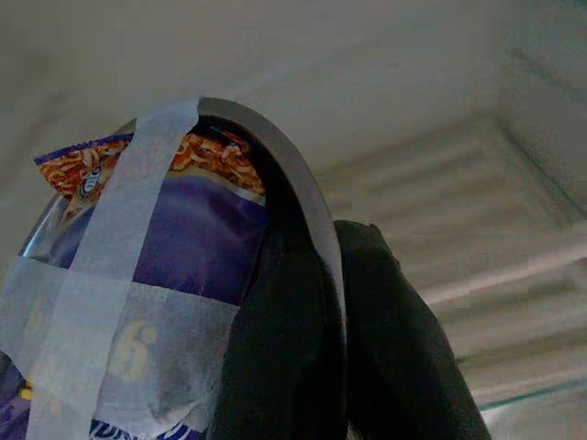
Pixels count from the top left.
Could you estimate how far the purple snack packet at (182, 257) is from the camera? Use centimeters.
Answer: Approximately 9.1 cm
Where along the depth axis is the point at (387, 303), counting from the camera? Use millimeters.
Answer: Approximately 62 mm
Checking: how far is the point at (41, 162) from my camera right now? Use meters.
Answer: Approximately 0.119 m
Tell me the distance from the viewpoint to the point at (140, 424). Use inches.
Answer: Approximately 3.1 in
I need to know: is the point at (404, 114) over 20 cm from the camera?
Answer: Yes
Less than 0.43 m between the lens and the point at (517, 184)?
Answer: Yes
